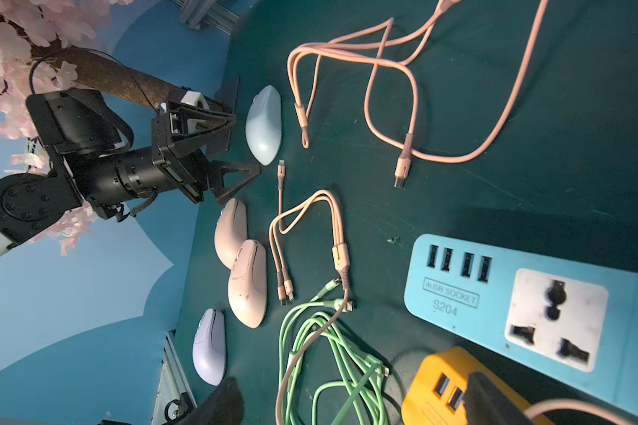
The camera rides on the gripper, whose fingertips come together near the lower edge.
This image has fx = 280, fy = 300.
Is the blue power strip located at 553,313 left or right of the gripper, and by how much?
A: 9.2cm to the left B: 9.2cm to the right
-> B
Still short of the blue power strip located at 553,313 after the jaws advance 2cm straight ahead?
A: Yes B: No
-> A
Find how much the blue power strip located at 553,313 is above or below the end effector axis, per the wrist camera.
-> 0.3cm up
